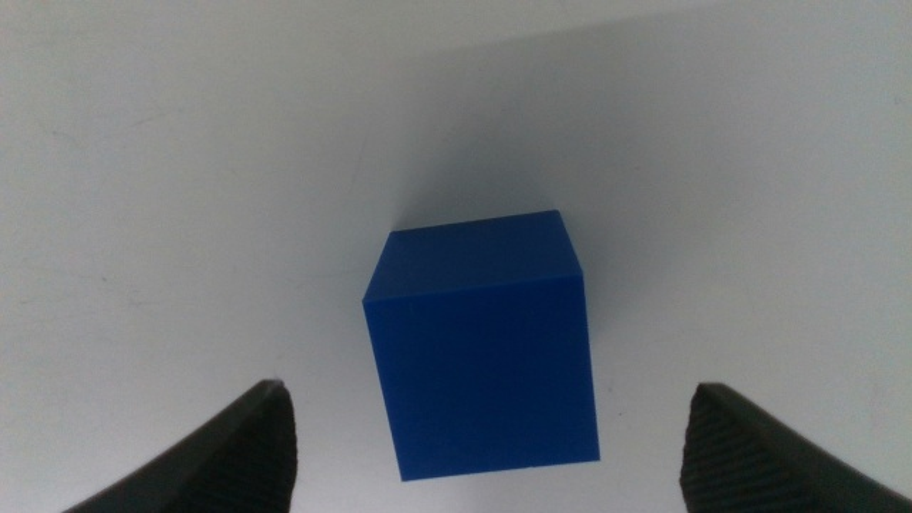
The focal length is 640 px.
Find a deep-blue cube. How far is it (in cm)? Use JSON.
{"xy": [476, 298], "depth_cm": 13.8}
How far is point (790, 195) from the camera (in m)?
0.18
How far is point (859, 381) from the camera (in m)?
0.20
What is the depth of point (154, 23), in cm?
17.0
